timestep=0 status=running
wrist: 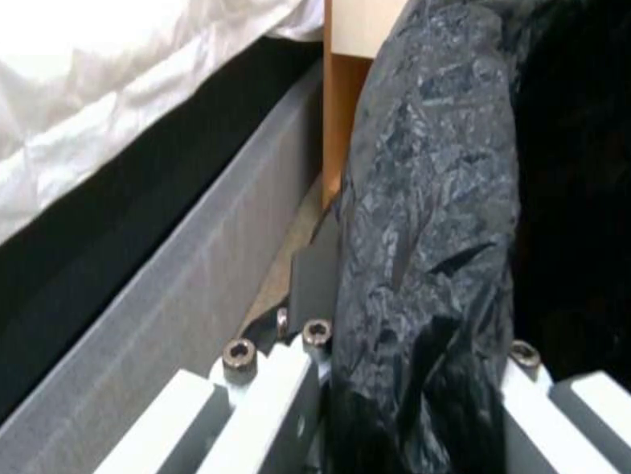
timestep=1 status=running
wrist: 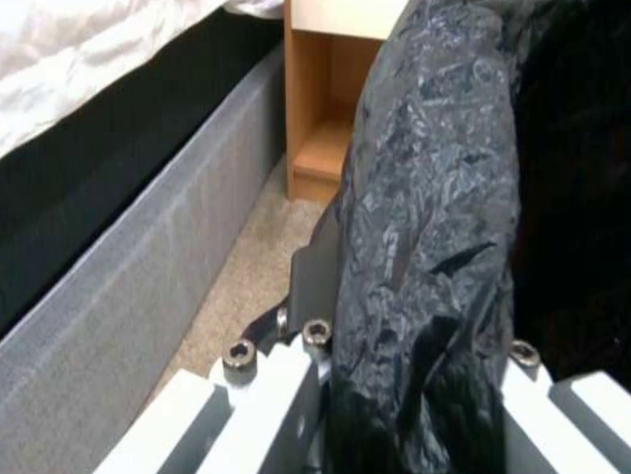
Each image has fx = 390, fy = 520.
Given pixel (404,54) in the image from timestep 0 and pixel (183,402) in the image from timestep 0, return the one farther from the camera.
pixel (404,54) in the image from timestep 0

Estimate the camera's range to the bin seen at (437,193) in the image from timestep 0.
roughly 9.0 centimeters

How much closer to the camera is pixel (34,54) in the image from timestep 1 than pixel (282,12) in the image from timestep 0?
22.6 centimeters

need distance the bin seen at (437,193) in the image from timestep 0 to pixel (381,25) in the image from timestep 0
roughly 60.6 centimeters

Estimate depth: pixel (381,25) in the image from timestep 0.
roughly 63.7 centimeters

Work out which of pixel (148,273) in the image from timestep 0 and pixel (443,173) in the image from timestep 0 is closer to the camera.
pixel (443,173) in the image from timestep 0

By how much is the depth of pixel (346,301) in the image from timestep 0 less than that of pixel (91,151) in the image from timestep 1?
34.4 centimeters

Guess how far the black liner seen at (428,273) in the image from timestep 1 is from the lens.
roughly 8.3 centimeters

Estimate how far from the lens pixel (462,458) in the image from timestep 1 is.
roughly 7.7 centimeters

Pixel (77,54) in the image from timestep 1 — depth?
roughly 34.1 centimeters

